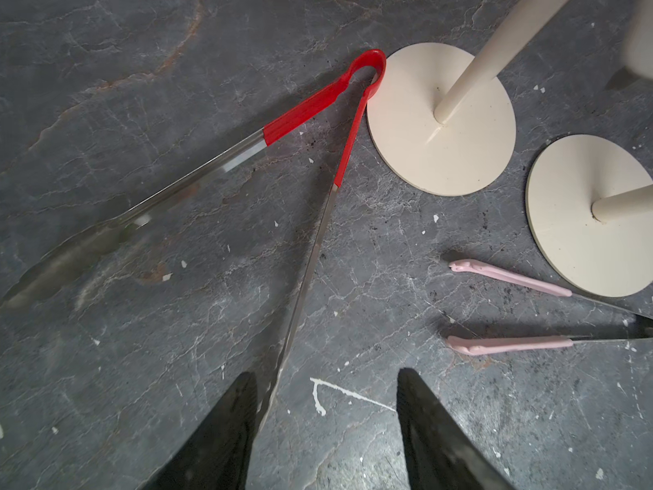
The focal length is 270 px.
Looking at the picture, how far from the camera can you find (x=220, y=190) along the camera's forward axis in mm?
213

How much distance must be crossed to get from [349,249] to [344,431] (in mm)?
122

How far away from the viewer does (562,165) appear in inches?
9.70

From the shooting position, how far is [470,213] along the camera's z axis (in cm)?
23.4

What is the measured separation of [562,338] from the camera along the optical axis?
215mm

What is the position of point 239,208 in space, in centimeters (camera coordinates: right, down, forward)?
(-6.8, -2.7, 21.3)

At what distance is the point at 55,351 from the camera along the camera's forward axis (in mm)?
187

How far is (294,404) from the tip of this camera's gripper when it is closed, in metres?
0.120

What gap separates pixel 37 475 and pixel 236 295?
0.154 meters

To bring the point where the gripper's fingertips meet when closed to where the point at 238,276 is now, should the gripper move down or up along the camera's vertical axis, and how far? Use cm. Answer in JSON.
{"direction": "up", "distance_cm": 2.5}

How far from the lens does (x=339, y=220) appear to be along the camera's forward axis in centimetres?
22.0

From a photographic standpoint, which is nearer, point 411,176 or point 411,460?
point 411,460

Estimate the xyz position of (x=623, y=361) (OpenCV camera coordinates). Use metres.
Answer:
(0.247, 0.091, 0.231)

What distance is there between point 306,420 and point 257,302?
8.5cm

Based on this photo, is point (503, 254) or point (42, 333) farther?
point (503, 254)

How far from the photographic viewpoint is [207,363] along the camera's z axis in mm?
196

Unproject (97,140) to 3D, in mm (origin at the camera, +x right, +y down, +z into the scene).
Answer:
(-176, -76, 208)

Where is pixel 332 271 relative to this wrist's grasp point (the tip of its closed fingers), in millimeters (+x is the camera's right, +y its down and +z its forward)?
(5, -28, 117)

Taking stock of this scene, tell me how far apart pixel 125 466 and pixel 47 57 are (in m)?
0.289

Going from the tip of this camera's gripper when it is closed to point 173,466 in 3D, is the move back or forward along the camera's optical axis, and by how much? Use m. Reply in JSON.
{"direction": "back", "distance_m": 0.034}

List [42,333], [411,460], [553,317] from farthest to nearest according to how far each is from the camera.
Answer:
[553,317] > [42,333] > [411,460]

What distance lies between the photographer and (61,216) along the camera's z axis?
198mm

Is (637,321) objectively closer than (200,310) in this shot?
No

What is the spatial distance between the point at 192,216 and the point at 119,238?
52 millimetres

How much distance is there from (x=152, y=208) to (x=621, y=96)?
0.450 m

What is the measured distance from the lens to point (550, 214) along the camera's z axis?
9.37 inches

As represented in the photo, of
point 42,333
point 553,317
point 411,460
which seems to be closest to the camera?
point 411,460
